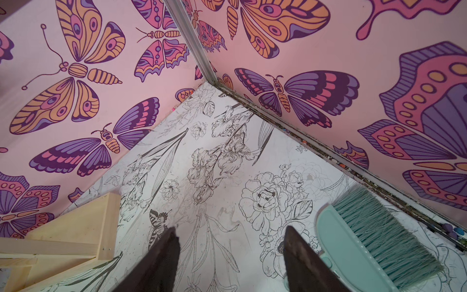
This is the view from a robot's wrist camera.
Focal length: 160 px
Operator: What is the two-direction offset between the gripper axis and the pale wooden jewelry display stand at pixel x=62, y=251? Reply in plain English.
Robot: In the gripper's own frame, pointing the fingers straight at the pale wooden jewelry display stand at pixel x=62, y=251 calls for a shift of 0.327 m to the left and 0.232 m down.
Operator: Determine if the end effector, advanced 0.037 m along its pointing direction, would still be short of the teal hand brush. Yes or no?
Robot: yes
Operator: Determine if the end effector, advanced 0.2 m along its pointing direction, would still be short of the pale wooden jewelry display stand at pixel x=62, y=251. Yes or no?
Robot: no
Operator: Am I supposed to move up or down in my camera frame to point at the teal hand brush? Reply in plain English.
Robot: In the wrist camera frame, the gripper points at the teal hand brush by going down.
